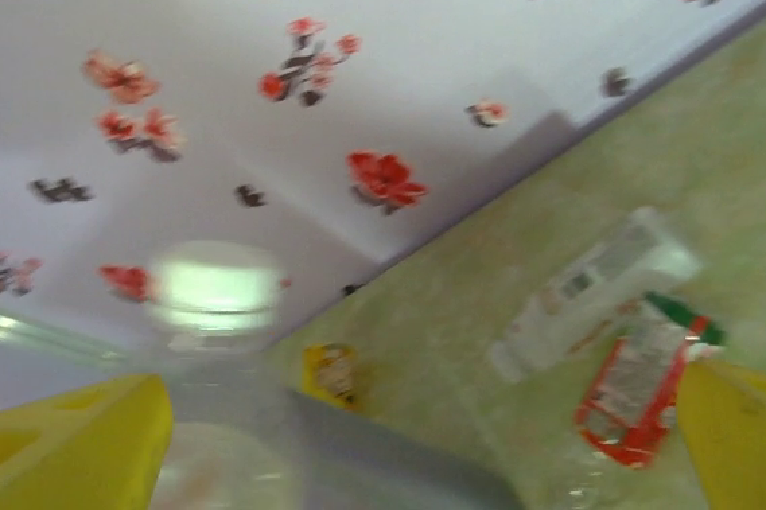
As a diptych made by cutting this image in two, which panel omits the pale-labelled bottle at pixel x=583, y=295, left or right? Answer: left
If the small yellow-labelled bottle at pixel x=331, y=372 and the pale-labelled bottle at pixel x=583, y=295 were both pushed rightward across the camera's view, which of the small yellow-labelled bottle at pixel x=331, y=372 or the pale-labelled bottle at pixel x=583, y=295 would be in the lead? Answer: the pale-labelled bottle
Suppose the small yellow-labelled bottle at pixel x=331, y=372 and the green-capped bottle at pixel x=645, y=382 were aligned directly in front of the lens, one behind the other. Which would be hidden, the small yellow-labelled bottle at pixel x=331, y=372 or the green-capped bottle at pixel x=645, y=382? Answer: the small yellow-labelled bottle
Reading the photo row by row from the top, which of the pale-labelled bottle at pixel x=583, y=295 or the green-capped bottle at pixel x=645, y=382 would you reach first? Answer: the pale-labelled bottle
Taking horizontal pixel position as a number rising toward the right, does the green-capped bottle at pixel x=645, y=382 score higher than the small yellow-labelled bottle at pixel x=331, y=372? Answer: yes
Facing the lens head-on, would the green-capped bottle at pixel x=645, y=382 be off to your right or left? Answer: left
